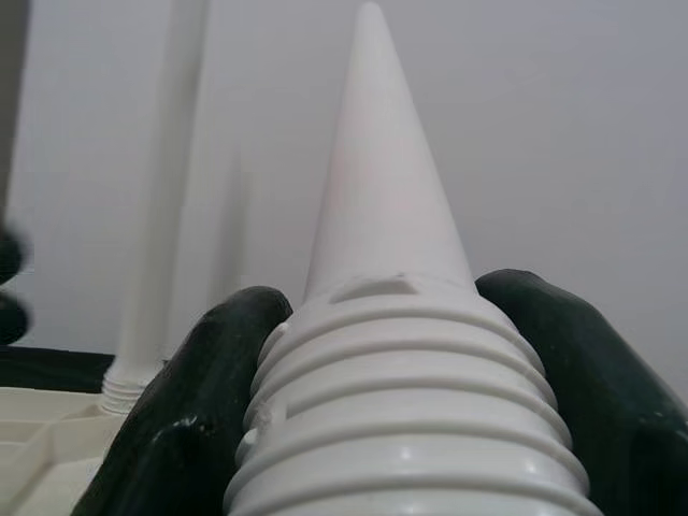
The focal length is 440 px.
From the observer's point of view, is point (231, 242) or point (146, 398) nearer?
point (146, 398)

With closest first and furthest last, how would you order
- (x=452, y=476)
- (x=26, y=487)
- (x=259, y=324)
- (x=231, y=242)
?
(x=452, y=476) → (x=259, y=324) → (x=26, y=487) → (x=231, y=242)

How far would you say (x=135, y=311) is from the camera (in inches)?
14.72

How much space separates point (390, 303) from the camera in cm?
6.2

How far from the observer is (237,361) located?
0.067 meters

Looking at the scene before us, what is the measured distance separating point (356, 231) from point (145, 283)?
0.344m

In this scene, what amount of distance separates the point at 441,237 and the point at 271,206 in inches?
18.15

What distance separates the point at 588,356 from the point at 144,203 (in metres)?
0.379

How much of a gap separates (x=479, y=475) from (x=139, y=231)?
14.92 inches

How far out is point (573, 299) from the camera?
7.3 centimetres

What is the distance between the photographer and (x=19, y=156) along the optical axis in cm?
53.1

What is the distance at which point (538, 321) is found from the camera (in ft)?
0.239

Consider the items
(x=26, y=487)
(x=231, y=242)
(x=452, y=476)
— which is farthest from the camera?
(x=231, y=242)

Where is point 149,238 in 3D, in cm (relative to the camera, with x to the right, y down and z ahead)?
(-17.1, -1.4, 37.7)

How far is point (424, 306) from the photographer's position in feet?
0.202

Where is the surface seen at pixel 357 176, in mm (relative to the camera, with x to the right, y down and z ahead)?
(3, -17, 94)

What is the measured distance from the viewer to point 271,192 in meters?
0.528

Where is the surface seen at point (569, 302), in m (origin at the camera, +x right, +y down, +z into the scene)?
(0.037, 0.008, 0.072)

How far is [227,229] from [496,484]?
0.504 metres

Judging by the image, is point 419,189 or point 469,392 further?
point 419,189

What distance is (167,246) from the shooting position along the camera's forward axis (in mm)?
384

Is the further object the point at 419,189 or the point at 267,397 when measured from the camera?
the point at 419,189
